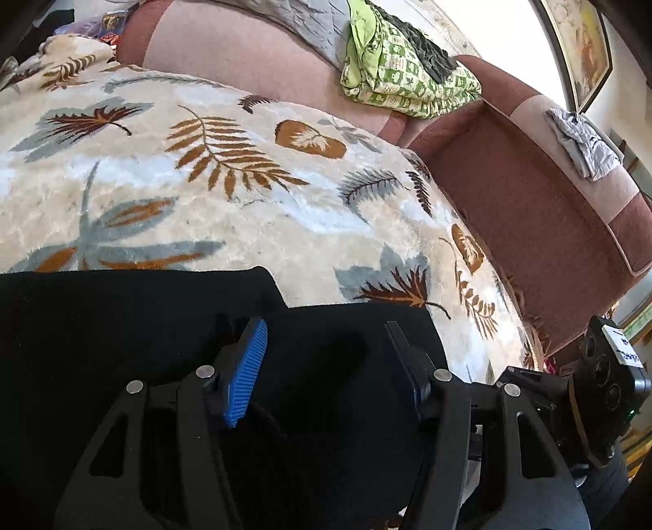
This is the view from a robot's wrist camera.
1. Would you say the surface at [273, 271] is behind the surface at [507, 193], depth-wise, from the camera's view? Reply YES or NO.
NO
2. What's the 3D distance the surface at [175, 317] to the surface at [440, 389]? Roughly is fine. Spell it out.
twelve centimetres
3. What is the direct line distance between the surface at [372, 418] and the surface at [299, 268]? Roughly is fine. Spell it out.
eleven centimetres
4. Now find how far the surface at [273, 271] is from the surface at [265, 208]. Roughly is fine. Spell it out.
six centimetres
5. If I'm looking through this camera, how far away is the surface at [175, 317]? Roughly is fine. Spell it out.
ten centimetres
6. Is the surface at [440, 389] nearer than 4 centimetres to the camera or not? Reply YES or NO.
NO
